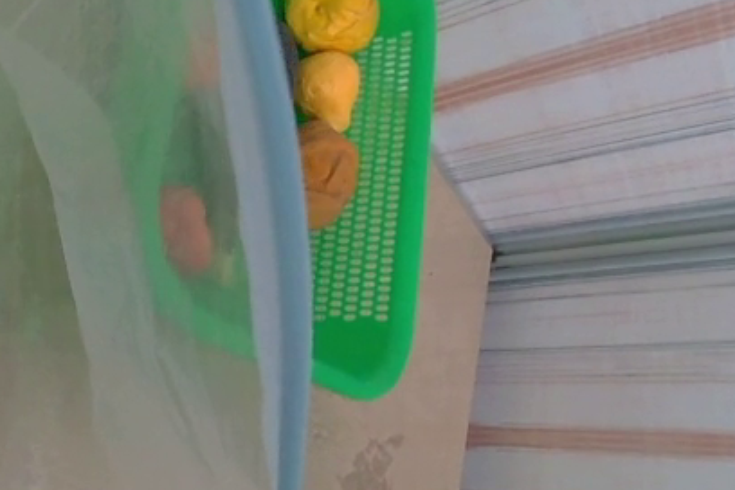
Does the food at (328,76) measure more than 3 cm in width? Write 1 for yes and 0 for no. 1
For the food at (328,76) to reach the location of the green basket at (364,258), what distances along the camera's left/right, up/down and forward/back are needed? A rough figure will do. 3 cm right, 14 cm down, 0 cm back
